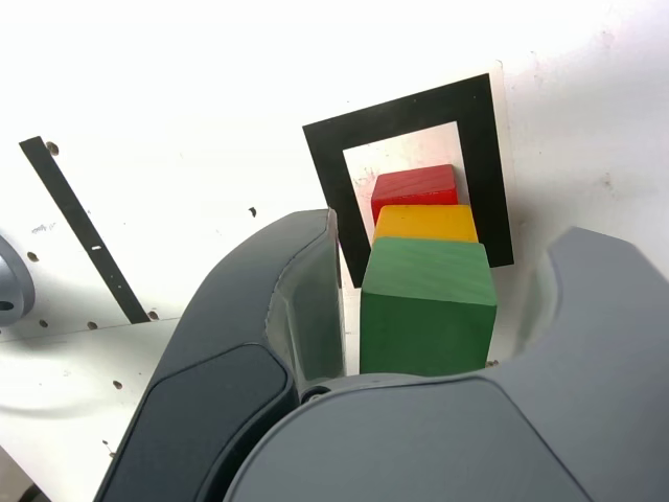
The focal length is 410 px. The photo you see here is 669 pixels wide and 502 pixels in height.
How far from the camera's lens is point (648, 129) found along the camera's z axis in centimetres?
19.2

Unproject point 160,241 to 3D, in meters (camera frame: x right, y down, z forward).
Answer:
(-0.118, -0.007, 0.282)

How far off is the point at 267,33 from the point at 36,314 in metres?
0.309

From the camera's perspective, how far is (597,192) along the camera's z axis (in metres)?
0.210

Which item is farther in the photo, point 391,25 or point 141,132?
point 141,132

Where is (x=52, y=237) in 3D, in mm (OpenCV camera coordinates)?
(-207, -10, 301)

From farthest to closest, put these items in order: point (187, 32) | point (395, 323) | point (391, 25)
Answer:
point (187, 32) > point (391, 25) > point (395, 323)

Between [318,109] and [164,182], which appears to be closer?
[318,109]

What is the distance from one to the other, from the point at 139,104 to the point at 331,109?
0.115 metres

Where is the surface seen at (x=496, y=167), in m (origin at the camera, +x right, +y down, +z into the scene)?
(0.087, -0.044, 0.214)

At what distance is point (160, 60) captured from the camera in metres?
0.223

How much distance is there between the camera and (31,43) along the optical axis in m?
0.234

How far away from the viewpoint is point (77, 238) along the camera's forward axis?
29.7cm

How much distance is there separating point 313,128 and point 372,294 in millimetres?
133

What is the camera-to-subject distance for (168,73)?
0.226 meters

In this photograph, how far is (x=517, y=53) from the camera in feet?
0.618

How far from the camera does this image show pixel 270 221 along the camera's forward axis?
0.842ft

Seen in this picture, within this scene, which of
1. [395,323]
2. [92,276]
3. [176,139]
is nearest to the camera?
[395,323]

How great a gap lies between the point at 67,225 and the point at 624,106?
34.8 cm

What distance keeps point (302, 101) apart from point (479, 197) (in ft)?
0.357

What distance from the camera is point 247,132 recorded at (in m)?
0.232

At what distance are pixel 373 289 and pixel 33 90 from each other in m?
0.256

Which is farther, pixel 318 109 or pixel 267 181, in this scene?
pixel 267 181
